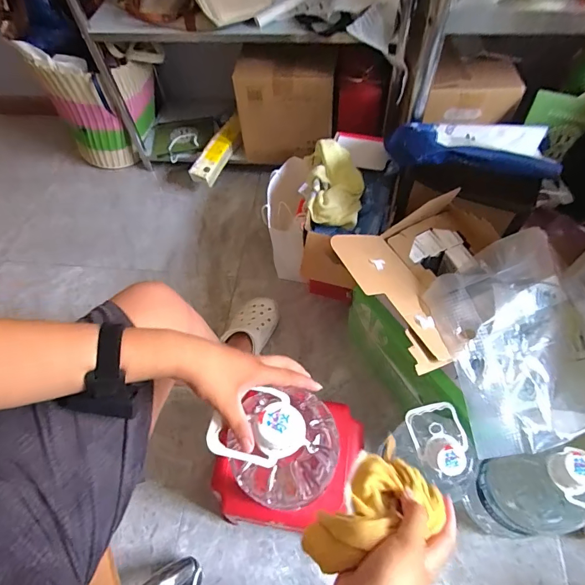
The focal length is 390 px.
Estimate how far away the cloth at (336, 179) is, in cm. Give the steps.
Edge pixels: (334, 139), (322, 225)
Actual span ≈ 22.1 cm
Apparent span = √((334 - 322)² + (225 - 139)²) = 87 px
Depth = focal length · actual span / apparent span = 390 · 22.1 / 87 = 99.1 cm
